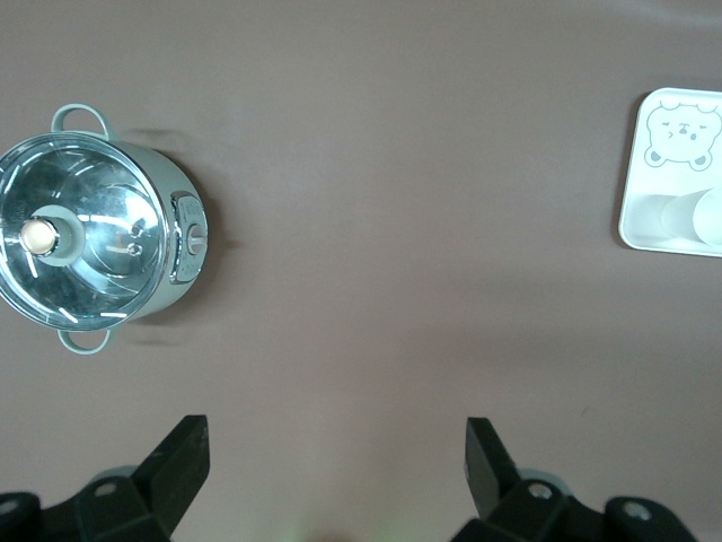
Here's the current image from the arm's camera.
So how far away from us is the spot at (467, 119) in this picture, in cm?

61.8 cm or so.

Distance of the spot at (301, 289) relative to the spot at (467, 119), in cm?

I get 34.4 cm.

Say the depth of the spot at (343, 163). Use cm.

Estimated at 63.3 cm.

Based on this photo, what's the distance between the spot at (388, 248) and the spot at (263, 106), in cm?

I get 27.4 cm.

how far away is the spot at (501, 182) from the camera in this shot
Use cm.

I'd say 62.7 cm.

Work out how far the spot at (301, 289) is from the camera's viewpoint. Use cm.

I'd say 66.1 cm.

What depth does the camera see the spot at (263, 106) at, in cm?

Somewhere near 62.8 cm.

